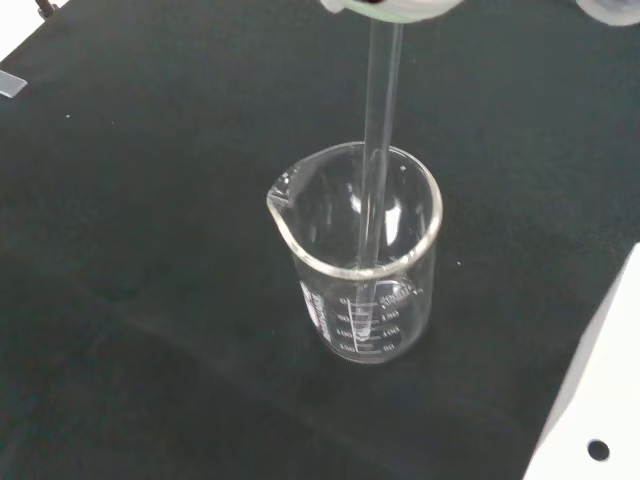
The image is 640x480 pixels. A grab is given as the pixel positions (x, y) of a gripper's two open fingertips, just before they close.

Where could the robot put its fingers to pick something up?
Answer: [[257, 254], [457, 233]]

